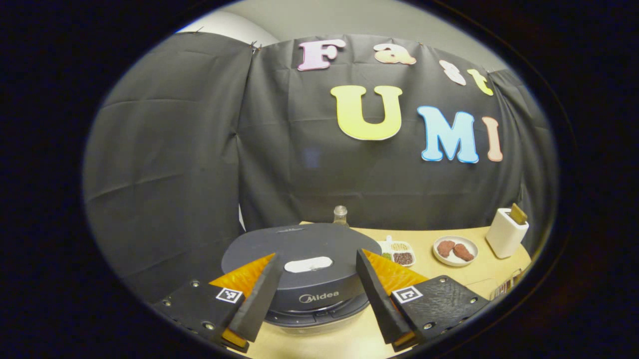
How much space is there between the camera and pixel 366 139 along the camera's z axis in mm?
654

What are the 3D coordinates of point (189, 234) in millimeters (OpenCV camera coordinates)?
(-615, 282, 526)

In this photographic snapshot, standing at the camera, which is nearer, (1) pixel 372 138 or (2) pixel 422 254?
(2) pixel 422 254

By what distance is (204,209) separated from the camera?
0.627m

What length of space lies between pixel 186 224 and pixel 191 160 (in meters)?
0.343

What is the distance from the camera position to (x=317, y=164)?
72.7 cm

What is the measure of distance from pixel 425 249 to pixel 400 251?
0.393 ft

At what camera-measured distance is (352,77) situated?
64.6 centimetres

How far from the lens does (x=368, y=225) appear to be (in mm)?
693

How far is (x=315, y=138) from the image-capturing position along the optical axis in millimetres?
713

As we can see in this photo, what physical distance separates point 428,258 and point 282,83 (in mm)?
1167

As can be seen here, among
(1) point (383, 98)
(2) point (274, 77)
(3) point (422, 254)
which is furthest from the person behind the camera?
(2) point (274, 77)

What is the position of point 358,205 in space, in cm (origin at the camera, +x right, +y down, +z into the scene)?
(17.4, 12.1, 69.4)

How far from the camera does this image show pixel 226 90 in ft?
2.199

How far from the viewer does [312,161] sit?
73.2 centimetres

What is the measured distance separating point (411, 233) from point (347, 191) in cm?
36.6

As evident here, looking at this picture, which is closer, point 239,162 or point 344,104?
point 344,104

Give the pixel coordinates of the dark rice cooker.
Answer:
(304, 264)
